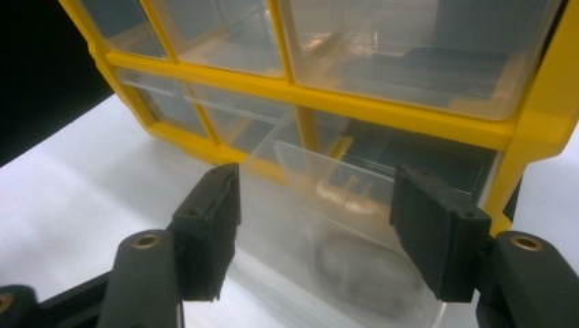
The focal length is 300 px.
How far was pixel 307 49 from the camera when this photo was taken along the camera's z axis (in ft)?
0.546

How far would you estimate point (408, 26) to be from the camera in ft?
0.424

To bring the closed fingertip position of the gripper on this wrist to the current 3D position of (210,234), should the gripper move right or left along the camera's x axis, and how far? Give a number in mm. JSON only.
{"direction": "left", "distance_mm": 28}

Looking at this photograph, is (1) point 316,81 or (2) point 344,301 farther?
(2) point 344,301

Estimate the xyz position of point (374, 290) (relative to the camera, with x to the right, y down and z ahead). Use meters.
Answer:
(0.060, 0.089, 0.208)

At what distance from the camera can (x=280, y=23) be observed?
0.534ft

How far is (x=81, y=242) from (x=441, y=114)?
33.7 cm

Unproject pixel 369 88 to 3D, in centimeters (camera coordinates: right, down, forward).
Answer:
(4.3, -4.1, 15.9)

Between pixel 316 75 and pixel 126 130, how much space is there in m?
0.352

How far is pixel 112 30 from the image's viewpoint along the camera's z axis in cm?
27.9

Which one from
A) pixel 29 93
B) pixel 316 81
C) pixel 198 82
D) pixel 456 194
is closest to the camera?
pixel 456 194

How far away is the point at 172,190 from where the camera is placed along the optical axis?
1.050ft

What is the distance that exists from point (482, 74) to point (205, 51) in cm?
18.2

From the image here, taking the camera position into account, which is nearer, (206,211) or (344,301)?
(206,211)

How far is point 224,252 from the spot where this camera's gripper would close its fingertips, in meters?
0.043

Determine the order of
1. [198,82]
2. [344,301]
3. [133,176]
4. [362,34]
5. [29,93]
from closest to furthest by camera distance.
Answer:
1. [362,34]
2. [344,301]
3. [198,82]
4. [133,176]
5. [29,93]

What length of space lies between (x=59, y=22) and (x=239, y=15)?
0.405 m

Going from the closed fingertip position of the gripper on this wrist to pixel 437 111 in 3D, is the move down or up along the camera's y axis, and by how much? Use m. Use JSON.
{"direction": "up", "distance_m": 0.032}

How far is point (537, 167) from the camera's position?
0.836ft

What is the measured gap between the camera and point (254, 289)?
22.7cm

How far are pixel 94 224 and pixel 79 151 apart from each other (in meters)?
0.157

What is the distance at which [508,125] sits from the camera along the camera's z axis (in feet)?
0.414

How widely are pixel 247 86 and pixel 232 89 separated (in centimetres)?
1.9

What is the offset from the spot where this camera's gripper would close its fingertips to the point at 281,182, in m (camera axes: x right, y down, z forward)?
(-0.014, 0.006, 0.095)

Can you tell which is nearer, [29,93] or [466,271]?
[466,271]

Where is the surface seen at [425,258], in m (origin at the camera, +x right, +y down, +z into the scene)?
(0.040, 0.028, 0.086)

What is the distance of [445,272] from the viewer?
0.252 feet
